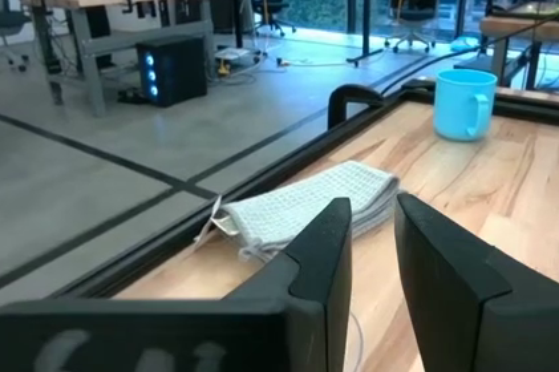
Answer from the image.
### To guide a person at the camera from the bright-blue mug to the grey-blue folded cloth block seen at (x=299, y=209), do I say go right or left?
Left

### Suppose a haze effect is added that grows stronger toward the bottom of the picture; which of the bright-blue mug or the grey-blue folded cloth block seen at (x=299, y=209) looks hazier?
The grey-blue folded cloth block

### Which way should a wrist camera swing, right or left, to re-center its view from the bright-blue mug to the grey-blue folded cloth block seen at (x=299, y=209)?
Left

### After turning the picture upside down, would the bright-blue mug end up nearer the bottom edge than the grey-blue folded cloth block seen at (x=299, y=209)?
Yes

